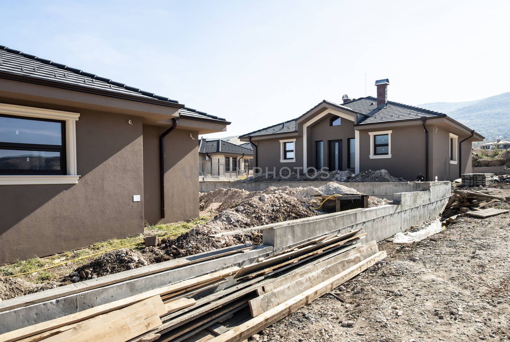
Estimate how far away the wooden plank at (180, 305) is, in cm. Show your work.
Edges: (165, 309), (194, 299)
Physical size ≈ 31.5 cm
Apparent size = √((194 - 165)² + (309 - 299)²) = 31 px
Focal length ≈ 330 px
Distance = focal length × physical size / apparent size = 330 × 31.5 / 31 = 335.3 cm
